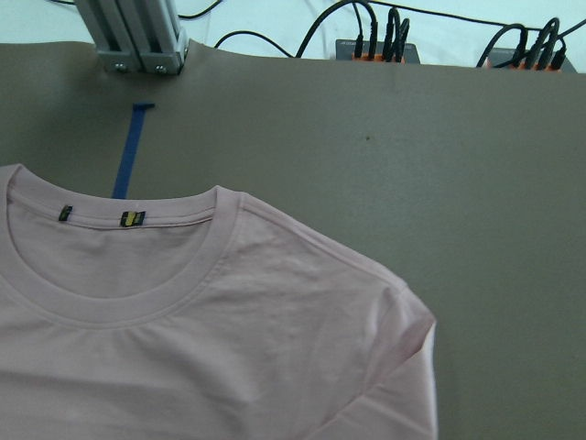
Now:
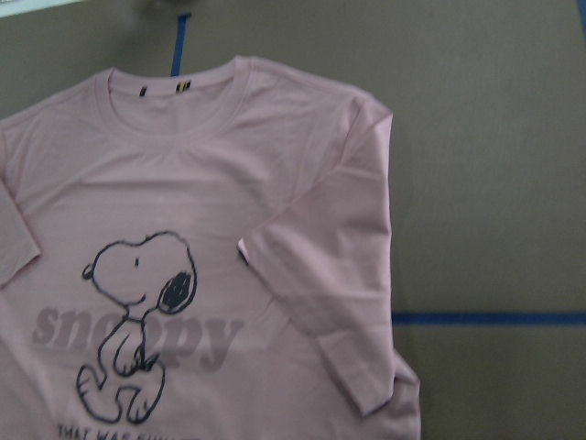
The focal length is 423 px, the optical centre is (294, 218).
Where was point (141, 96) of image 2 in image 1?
[61, 221]
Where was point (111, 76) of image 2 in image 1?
[14, 178]
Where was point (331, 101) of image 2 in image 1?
[353, 284]
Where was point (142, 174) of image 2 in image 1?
[46, 360]
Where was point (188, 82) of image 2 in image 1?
[141, 213]
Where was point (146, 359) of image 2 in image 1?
out of view
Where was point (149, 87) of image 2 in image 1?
[76, 208]
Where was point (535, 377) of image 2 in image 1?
out of view
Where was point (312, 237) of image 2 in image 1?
out of view
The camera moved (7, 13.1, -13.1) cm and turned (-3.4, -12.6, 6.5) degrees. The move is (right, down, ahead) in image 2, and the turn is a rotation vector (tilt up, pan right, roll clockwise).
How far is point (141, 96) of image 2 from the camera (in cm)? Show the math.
Match in image 1: (61, 221)
Lens distortion: small
With the camera's turn undone = (61, 221) rotated by (3.4, 12.6, -6.5) degrees = (171, 216)
Disparity in y = 216 - 96 = 120 px
Pixels from centre = 216 - 218 = -2 px
Depth = (focal length * move down - pixels from centre * move ahead) / disparity = (423 * 13.1 - (-2) * (-13.1)) / 120 = (5541.3 - 26.2) / 120 = 5515.1 / 120 = 46.0 cm
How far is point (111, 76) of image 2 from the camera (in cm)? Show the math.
Match in image 1: (14, 178)
Lens distortion: small
With the camera's turn undone = (14, 178) rotated by (3.4, 12.6, -6.5) degrees = (128, 182)
Disparity in y = 182 - 76 = 106 px
Pixels from centre = 182 - 218 = -36 px
Depth = (focal length * move down - pixels from centre * move ahead) / disparity = (423 * 13.1 - (-36) * (-13.1)) / 106 = (5541.3 - 471.6) / 106 = 5069.7 / 106 = 47.8 cm
